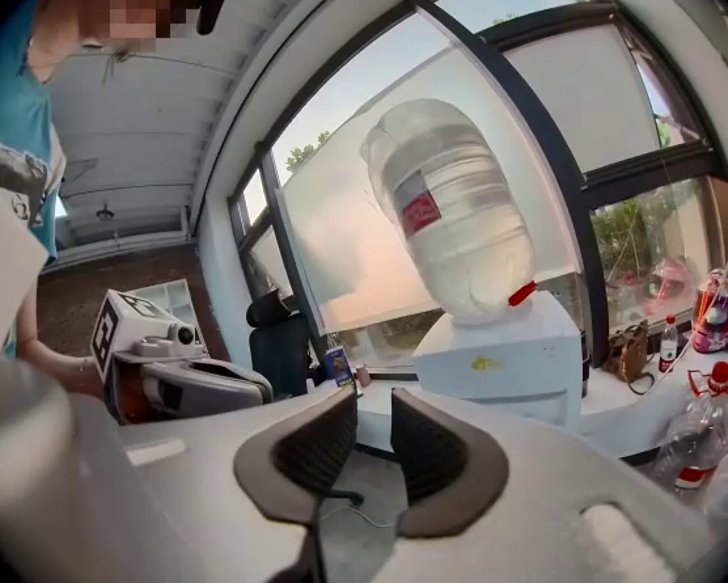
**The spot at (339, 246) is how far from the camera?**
About 1.280 m from the camera.

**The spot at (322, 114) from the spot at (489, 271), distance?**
approx 1.548 m

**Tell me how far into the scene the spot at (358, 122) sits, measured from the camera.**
It's 0.979 m away.

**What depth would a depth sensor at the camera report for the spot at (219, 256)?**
1.938 m or so.

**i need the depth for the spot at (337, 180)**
1.170 m.

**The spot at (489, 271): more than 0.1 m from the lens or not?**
Yes

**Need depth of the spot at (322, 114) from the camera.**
Estimated at 1.113 m.

